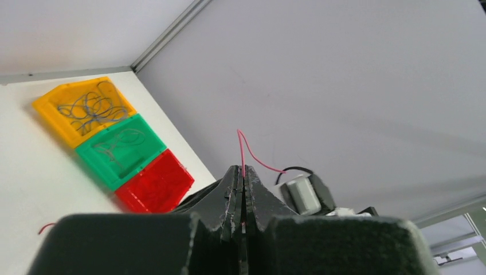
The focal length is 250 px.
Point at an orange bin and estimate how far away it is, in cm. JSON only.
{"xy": [85, 105], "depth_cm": 60.9}
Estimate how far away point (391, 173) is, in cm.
83.1
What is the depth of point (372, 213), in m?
0.47
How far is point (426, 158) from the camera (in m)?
0.79
